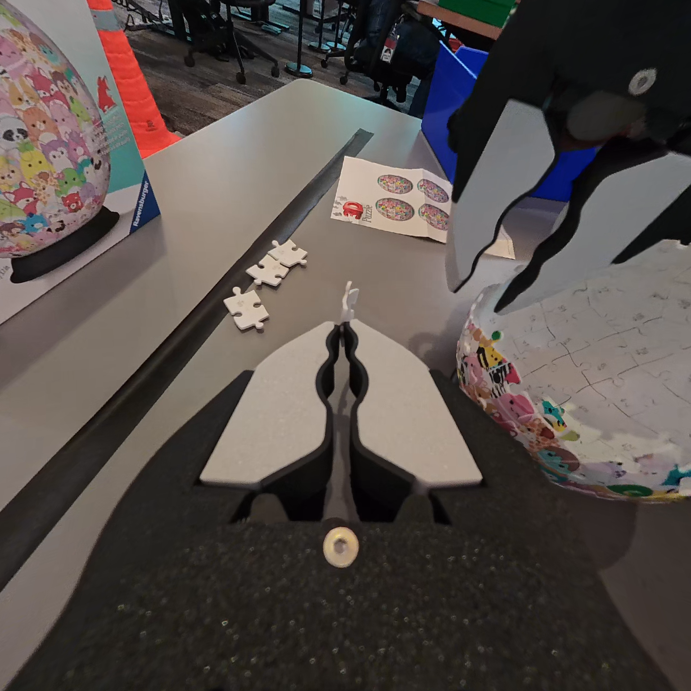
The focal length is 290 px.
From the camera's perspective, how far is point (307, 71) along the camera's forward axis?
2.52 meters

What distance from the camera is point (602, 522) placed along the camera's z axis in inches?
7.07

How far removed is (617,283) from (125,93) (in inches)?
74.14

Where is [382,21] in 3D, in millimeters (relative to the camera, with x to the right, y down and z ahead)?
(196, -1701, 1522)

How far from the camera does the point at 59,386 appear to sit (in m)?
0.17

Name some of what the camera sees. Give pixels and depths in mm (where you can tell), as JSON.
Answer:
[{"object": "puzzle box", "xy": [56, 149], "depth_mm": 171}, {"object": "blue bin", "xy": [445, 112]}, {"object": "half-built puzzle ball", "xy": [583, 374], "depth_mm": 115}, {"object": "leaflet", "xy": [392, 202], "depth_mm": 347}]

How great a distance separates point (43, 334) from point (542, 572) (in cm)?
26.2

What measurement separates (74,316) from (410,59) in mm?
2186

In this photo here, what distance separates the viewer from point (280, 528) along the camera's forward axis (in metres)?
0.05

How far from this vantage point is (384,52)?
1.61m

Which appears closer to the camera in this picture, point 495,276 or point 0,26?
point 0,26

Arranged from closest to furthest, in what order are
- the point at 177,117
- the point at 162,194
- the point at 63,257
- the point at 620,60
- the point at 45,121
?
1. the point at 620,60
2. the point at 45,121
3. the point at 63,257
4. the point at 162,194
5. the point at 177,117

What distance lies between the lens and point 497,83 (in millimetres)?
105

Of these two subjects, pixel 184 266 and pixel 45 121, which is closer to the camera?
pixel 45 121

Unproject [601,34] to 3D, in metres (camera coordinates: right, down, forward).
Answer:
(0.076, -0.092, 0.086)

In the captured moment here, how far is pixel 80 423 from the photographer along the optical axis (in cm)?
15.7

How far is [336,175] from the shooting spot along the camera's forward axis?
0.36 metres

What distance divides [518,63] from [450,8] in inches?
63.94
